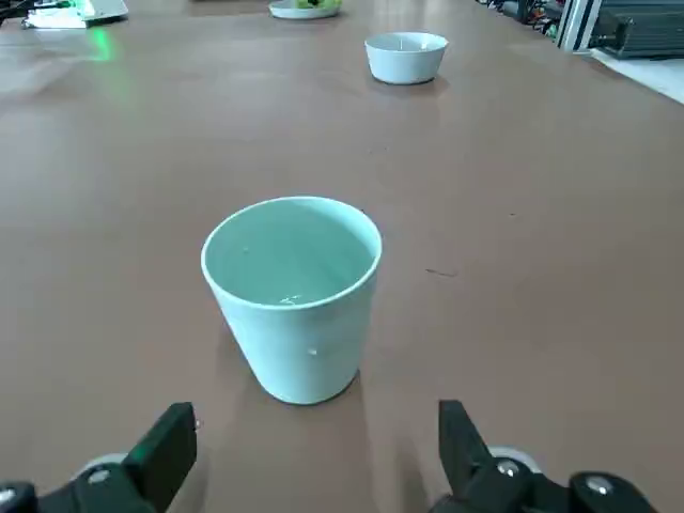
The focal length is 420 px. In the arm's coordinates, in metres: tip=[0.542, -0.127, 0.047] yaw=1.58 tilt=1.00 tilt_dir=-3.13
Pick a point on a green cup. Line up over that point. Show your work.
Green cup: at (294, 295)
Going straight down, the gripper lands at: (327, 462)
Offset right in the image ≈ -0.020 m
Offset up in the image ≈ 0.087 m
Image right, in the arm's axes = (cos(yaw), sin(yaw)) = (cos(1.58), sin(1.58)) = (-0.009, 1.000)
Image up, in the arm's axes = (-sin(yaw), cos(yaw)) = (-1.000, -0.009)
Move = offset right × image right + offset up × image up = -0.020 × (-0.009, 1.000) + 0.087 × (-1.000, -0.009) = (-0.087, -0.021) m
New position = tip + move = (0.542, -0.127) + (-0.087, -0.021) = (0.455, -0.148) m
Length of the move = √((-0.087)² + (-0.021)²) = 0.089 m
Lined up before the move (within 0.02 m)? 0.089 ≥ 0.02, so no
